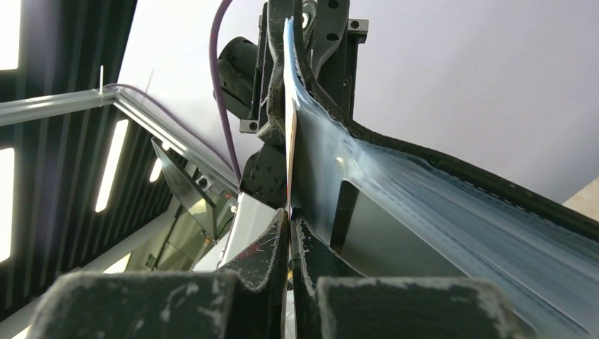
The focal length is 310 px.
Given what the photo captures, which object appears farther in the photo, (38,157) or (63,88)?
(38,157)

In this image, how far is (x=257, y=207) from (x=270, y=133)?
0.168 metres

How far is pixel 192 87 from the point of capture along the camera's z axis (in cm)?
72.6

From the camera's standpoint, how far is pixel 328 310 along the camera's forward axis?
0.104ft

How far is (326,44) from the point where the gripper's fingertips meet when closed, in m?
0.108

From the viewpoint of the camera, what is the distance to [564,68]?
47.7 centimetres

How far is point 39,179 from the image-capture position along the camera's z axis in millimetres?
2393

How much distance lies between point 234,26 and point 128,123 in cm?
274.7

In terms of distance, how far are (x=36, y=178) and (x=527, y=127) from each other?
10.098ft

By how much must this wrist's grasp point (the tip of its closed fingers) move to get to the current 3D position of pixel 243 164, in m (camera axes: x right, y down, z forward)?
(-0.136, -0.039, 0.611)

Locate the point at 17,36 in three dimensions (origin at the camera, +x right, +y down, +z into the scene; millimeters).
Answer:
(-1502, -719, 1610)

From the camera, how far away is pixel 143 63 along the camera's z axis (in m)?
0.751

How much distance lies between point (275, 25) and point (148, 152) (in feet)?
12.290

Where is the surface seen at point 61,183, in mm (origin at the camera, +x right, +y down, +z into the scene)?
(-2067, 107, 2615)

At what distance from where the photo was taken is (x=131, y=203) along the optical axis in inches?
151.72

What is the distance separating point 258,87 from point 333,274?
7.20 inches

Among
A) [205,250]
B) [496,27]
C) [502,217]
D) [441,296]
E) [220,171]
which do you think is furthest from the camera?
[205,250]

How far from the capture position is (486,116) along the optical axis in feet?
1.773

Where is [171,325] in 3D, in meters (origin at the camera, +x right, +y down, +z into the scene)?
(-0.013, 0.015, 0.030)

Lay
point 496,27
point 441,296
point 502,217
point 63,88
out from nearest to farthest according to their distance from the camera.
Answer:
point 441,296, point 502,217, point 496,27, point 63,88

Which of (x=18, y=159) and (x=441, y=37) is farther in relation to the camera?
(x=18, y=159)

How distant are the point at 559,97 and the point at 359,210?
22.33 inches

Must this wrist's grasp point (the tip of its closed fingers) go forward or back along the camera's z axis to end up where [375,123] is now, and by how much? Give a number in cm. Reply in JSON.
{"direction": "forward", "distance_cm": 46.6}

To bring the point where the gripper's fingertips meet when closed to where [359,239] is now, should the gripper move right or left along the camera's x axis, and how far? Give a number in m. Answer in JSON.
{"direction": "right", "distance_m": 0.028}

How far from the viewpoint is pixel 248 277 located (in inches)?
2.78

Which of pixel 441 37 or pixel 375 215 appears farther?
pixel 441 37

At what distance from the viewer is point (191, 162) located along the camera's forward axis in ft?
2.564
